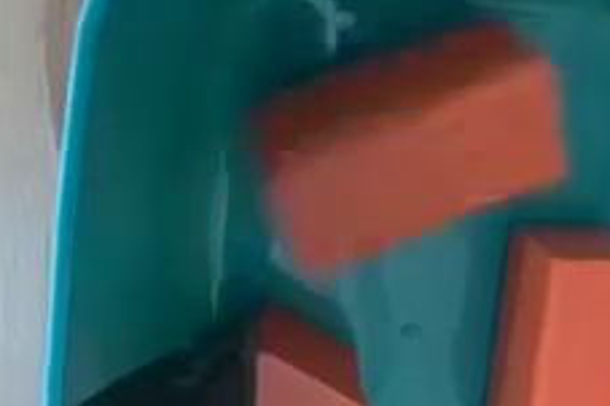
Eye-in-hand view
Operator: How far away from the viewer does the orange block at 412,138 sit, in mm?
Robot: 172
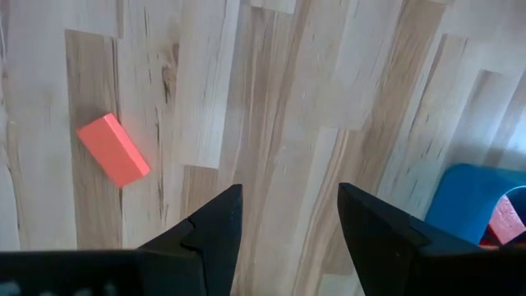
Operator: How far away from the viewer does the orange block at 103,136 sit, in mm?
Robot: 221
